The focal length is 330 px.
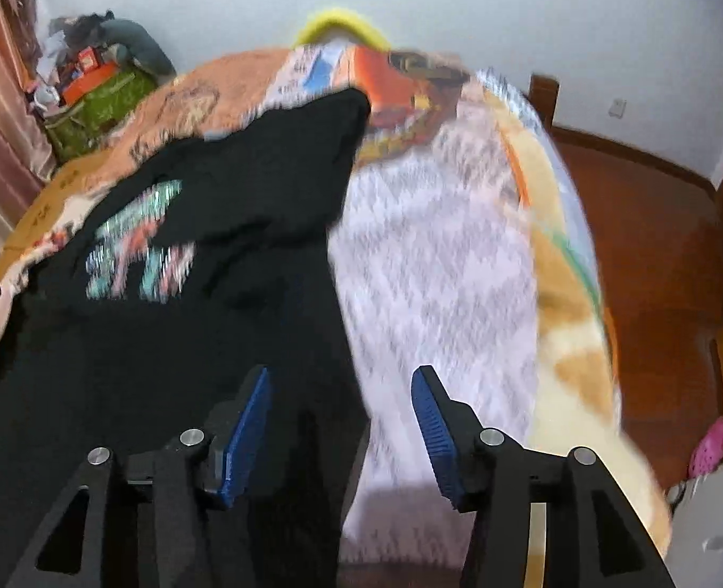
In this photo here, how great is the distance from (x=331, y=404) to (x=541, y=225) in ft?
0.595

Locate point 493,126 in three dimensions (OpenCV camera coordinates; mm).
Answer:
(151, -185, 313)

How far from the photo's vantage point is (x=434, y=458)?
8.3cm

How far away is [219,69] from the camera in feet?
1.805

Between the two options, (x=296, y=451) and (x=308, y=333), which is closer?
(x=296, y=451)

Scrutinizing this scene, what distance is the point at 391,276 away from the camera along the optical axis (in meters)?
0.183

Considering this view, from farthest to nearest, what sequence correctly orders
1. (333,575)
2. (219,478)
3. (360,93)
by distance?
(360,93)
(333,575)
(219,478)

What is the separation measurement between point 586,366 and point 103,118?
1.749 metres

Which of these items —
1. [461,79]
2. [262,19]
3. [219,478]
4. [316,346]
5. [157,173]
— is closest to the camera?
[219,478]

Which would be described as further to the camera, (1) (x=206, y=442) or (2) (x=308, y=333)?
(2) (x=308, y=333)

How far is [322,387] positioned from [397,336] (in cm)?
4.4

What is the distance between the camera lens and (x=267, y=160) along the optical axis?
24.9cm

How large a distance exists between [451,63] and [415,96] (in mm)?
169

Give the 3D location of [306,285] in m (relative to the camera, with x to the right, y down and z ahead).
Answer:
(-0.031, -0.005, 0.184)

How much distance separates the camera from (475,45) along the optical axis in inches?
38.29

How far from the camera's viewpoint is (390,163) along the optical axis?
0.254 metres

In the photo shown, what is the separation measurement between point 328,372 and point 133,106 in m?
1.742

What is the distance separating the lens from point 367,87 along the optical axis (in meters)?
0.444

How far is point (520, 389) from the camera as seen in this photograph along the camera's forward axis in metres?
0.136

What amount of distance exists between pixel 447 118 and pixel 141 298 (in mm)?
371

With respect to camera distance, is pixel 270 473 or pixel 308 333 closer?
pixel 270 473

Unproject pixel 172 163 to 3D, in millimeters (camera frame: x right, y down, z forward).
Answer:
(-234, -164, 340)

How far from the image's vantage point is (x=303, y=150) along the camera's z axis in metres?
0.251
